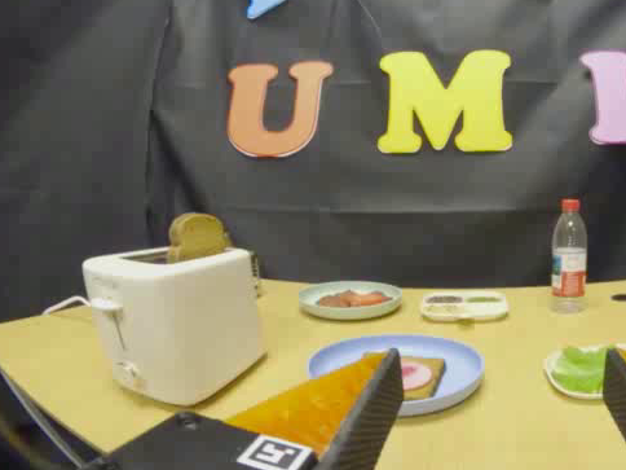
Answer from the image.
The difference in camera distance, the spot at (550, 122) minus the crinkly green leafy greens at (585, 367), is 523mm.
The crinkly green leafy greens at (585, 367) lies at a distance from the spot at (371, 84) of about 970mm.
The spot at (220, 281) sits 479mm from the camera.
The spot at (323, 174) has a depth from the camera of 1136mm.
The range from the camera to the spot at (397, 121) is 1063mm.
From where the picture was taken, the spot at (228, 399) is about 434mm away.
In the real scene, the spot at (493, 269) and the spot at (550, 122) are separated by 475mm, point to point.
